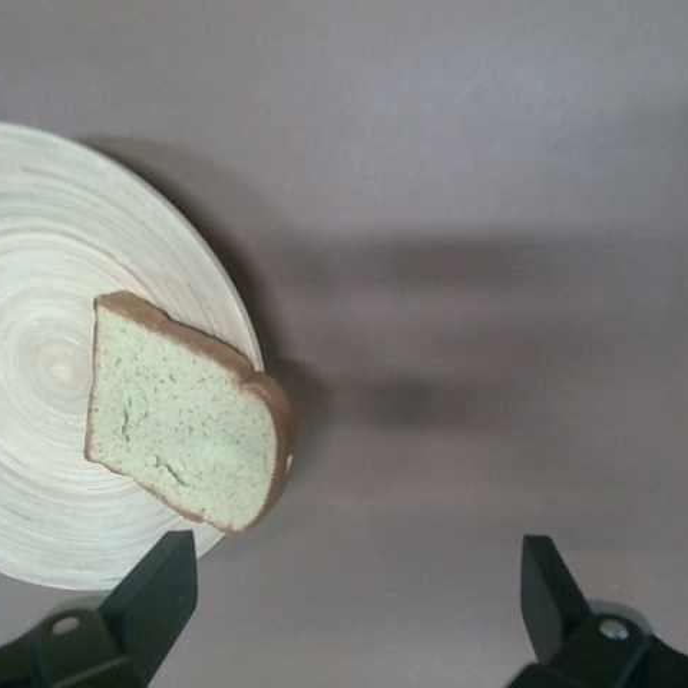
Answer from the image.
remaining stroke from fingertips to the plate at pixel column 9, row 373 (centimetres): 21.8
TCP lateral offset to the bread (centimetres; count right as positive): -11.6
lateral move to align with the plate (centimetres; use signs: + is right): -25.5
the bread ahead of fingertips along the gripper's pointing direction (centimetres): 16.6
